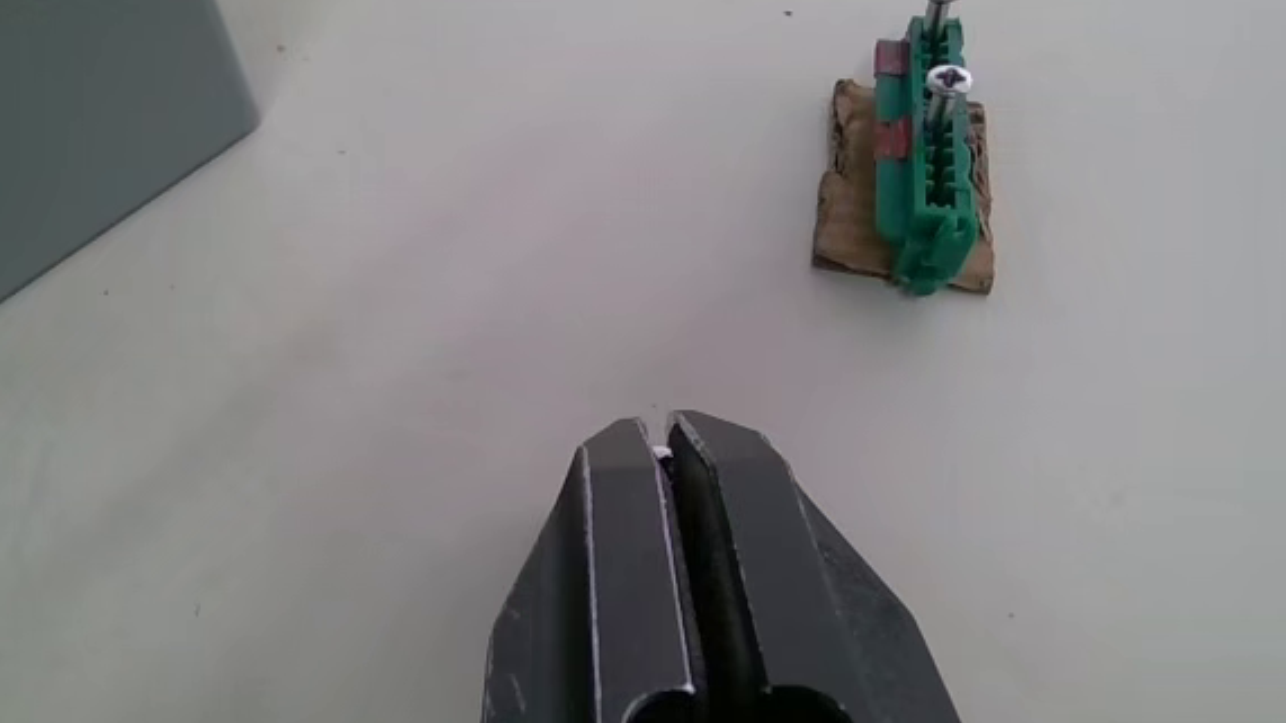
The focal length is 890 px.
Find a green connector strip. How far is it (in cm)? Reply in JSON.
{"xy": [929, 224], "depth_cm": 12.6}
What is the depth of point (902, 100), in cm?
14.2
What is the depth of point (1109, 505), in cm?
12.2
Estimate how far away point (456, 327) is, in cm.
13.8
